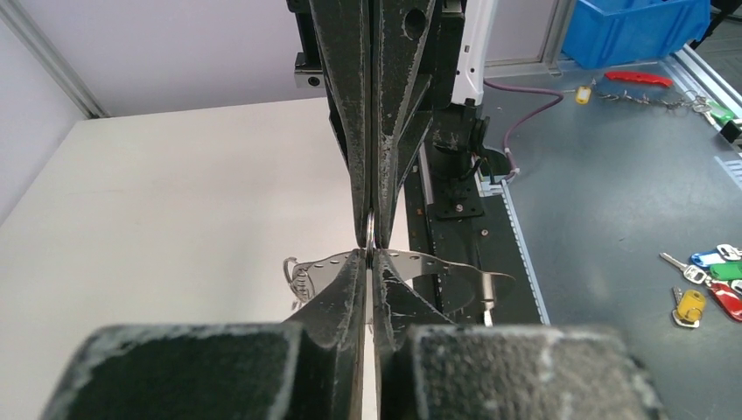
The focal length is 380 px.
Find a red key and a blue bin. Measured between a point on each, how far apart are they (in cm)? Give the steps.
Red key: pixel (724, 295), depth: about 45.5 cm
Blue bin: pixel (625, 31), depth: about 70.4 cm
Offset across the image: about 44.6 cm
Depth offset = 70.4 - 45.5 = 24.9 cm
Total distance = sqrt(offset across the image^2 + depth offset^2) = sqrt(44.6^2 + 24.9^2) = 51.1 cm
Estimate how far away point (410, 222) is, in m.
0.584
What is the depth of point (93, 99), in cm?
85.1
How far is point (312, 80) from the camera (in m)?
0.190
